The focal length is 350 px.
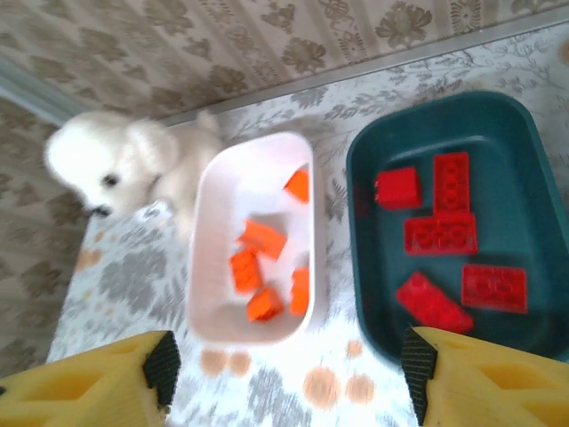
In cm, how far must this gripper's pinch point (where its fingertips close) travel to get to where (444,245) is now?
27.8

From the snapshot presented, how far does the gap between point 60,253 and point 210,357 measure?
44.2cm

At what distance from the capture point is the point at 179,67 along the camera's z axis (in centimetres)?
56.0

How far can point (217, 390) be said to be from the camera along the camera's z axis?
0.412 meters

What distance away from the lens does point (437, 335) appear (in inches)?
3.27

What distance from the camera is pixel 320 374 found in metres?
0.362

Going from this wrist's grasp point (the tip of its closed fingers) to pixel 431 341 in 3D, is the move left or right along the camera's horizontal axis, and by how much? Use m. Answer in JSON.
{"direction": "right", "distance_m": 0.033}

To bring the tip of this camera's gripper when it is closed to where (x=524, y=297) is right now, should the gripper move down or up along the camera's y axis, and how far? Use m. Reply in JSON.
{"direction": "down", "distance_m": 0.033}

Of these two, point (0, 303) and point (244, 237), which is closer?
point (244, 237)

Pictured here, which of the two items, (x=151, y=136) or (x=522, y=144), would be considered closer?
(x=522, y=144)

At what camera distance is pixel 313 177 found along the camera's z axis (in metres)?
0.373

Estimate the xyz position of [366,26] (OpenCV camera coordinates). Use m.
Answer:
(0.103, -0.243, 0.448)

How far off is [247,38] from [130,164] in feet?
0.820

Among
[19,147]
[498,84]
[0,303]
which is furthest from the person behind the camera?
[19,147]

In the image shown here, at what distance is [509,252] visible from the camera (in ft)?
1.031

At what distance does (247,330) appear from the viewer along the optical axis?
0.410m

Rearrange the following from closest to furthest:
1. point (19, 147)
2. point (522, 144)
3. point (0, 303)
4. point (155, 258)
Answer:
point (522, 144) < point (155, 258) < point (0, 303) < point (19, 147)

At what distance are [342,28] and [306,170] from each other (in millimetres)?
199

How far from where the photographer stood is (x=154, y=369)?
82 mm

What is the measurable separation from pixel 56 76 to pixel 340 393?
0.686m

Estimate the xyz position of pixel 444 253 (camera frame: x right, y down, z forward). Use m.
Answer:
(0.153, 0.040, 0.338)

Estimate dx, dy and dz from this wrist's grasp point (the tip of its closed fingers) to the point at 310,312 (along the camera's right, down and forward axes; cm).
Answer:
(2.1, 5.7, 22.9)

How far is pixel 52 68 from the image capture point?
59.6 cm

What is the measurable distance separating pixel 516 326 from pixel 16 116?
81.4 cm

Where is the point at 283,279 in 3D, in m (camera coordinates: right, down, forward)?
(-0.005, 0.080, 0.419)

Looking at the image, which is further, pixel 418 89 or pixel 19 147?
pixel 19 147

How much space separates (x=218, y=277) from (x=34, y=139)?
1.633 ft
